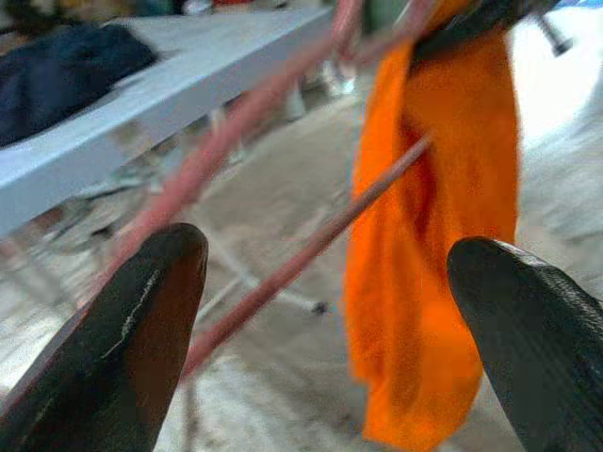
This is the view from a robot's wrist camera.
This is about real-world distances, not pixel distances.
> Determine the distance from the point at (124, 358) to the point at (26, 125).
48.0 cm
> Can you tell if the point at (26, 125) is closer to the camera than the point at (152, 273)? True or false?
false
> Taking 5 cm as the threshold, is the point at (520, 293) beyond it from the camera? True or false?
true
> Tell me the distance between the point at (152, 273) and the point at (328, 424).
89.9 cm
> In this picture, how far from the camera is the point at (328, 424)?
85.5 cm
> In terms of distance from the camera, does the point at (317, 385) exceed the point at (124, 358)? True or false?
true
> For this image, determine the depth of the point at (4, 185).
34.8 cm
